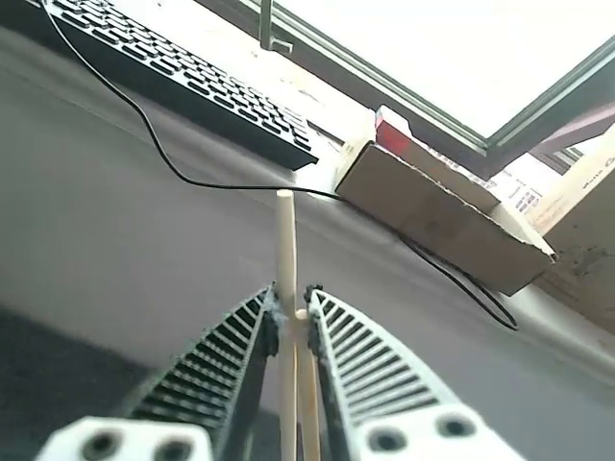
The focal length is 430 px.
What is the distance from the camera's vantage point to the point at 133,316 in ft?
1.45

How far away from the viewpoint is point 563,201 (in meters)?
0.45

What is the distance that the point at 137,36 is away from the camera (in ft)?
1.04

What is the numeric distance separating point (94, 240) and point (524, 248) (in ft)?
1.23

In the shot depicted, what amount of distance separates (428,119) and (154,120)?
48.1cm

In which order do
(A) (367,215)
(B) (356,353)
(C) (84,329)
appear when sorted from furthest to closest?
(C) (84,329), (A) (367,215), (B) (356,353)

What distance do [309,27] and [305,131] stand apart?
33.1 centimetres

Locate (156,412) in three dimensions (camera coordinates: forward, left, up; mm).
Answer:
(82, 28, -34)

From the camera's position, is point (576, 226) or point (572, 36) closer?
point (576, 226)

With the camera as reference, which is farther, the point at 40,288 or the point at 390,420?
the point at 40,288

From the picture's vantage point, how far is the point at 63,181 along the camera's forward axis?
37.5 centimetres

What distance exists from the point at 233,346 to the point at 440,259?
299 millimetres

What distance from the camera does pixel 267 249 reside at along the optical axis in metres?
0.40

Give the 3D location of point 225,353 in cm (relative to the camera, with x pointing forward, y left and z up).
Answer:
(10.0, 1.9, -2.8)

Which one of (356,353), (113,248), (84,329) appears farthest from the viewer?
(84,329)

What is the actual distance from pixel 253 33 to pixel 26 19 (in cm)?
35.1

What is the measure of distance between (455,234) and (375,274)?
90 mm

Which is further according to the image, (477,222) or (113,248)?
(113,248)

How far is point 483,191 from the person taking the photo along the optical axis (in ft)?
1.53

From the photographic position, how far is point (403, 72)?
2.155ft

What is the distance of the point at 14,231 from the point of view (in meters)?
0.40

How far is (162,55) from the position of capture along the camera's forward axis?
0.32 metres

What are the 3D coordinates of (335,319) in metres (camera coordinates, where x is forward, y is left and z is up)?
(0.110, -0.007, -0.022)
